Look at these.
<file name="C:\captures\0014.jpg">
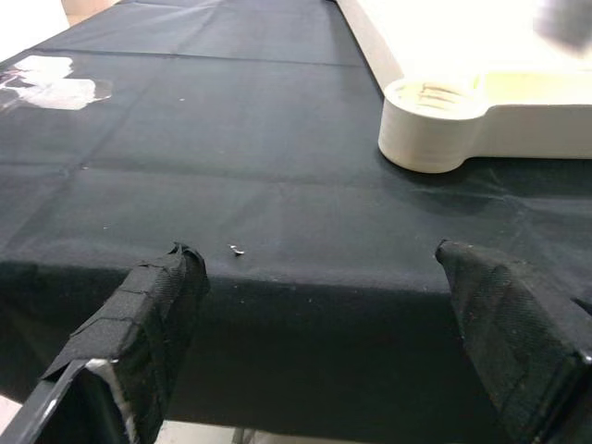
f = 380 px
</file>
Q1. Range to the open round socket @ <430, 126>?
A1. 206mm.

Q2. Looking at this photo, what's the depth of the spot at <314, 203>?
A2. 200mm.

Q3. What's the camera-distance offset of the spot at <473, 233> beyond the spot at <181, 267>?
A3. 101mm.

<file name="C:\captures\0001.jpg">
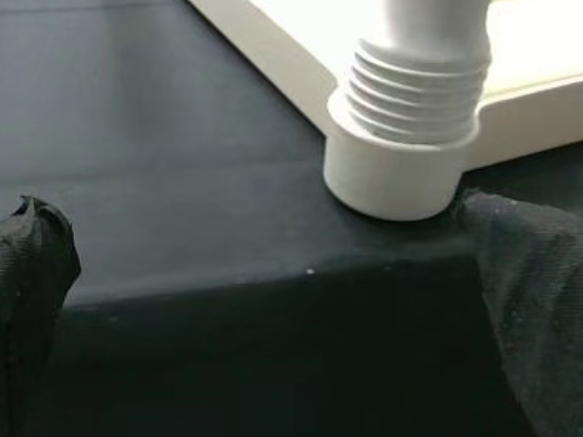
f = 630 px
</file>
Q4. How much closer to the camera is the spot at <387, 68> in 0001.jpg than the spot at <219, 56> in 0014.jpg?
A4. 158mm.

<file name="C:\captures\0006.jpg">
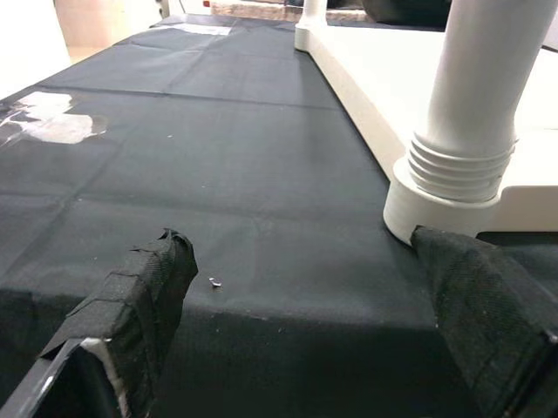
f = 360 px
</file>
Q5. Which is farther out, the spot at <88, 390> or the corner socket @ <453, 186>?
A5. The corner socket @ <453, 186>.

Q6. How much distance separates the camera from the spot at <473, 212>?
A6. 176mm.

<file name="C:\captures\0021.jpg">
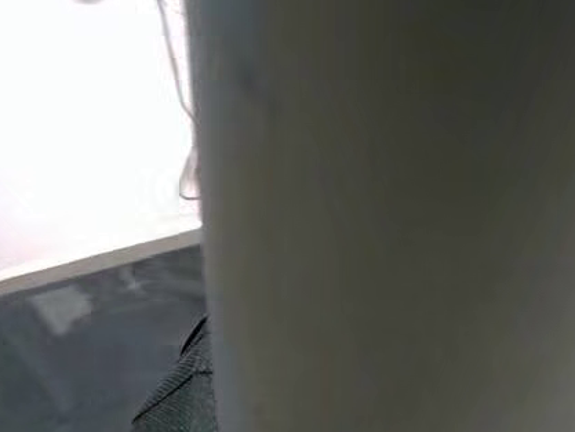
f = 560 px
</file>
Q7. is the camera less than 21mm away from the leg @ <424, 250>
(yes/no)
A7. No.

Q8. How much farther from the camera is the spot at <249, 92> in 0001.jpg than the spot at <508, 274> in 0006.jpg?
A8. 261mm.

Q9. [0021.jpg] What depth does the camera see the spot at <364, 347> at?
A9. 47mm.

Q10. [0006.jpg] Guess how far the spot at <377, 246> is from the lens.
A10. 206mm.

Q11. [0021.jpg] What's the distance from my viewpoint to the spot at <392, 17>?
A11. 38mm.

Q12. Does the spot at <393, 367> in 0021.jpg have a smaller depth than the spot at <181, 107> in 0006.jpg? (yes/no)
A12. Yes.

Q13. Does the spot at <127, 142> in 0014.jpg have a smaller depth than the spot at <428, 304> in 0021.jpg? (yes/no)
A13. No.

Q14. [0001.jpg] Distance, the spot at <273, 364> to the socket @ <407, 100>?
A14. 111mm.

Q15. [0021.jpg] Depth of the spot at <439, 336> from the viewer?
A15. 45mm.

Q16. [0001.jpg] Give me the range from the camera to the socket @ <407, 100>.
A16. 222mm.

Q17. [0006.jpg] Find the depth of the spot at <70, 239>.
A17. 197mm.

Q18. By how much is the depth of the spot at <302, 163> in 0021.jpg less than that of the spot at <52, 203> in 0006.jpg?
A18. 179mm.

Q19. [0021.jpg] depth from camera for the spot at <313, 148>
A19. 43mm.

